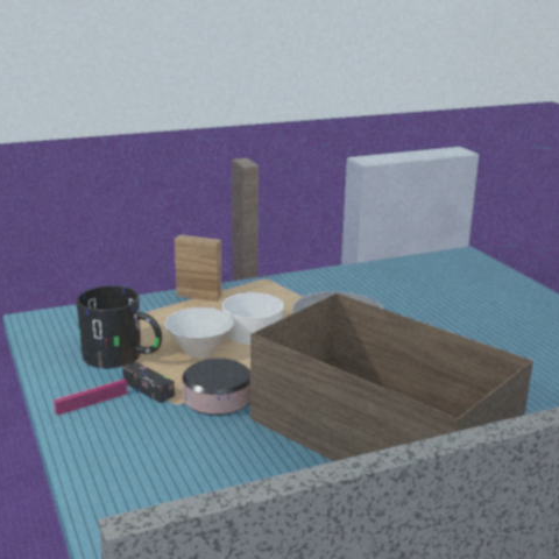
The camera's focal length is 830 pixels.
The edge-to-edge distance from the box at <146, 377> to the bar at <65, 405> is 1.0 centimeters.
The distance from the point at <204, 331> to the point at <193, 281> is 14.9 centimeters.
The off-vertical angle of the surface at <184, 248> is 0°.
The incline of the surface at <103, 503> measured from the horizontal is 0°.
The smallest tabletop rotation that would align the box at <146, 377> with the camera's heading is 49°.
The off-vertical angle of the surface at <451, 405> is 0°.
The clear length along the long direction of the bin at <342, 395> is 25.6 centimeters.
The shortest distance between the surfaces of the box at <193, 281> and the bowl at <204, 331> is 11.8 centimeters.
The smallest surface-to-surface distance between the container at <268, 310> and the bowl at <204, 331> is 0.5 centimeters.
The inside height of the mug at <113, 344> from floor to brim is 8.1 centimeters.
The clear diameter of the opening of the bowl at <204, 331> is 8.9 centimeters.
